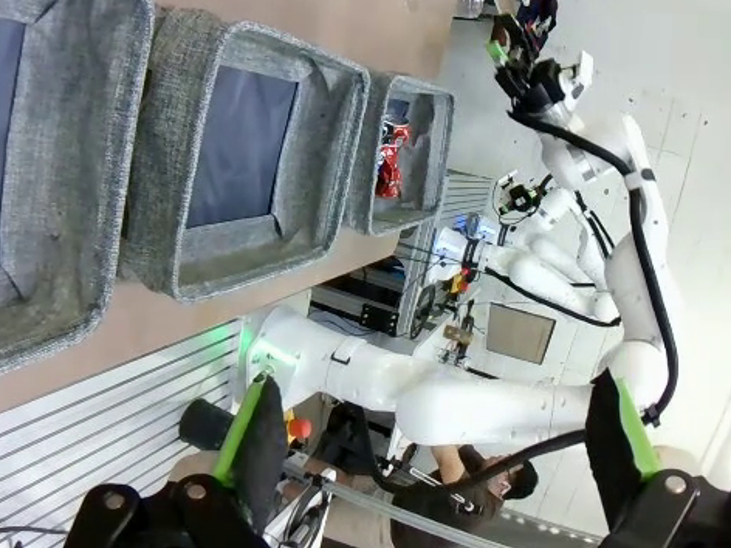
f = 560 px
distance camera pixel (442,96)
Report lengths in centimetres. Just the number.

90.9

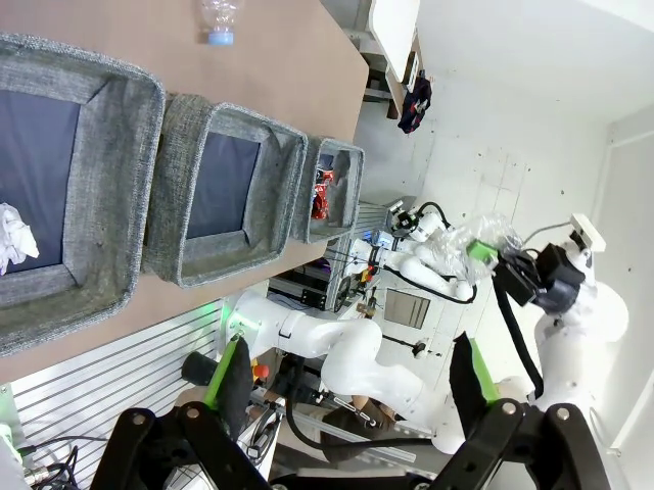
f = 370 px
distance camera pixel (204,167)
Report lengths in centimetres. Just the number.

49.4

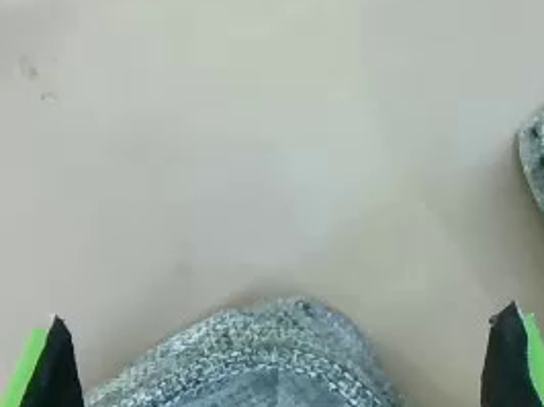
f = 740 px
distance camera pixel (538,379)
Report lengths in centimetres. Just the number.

11.5

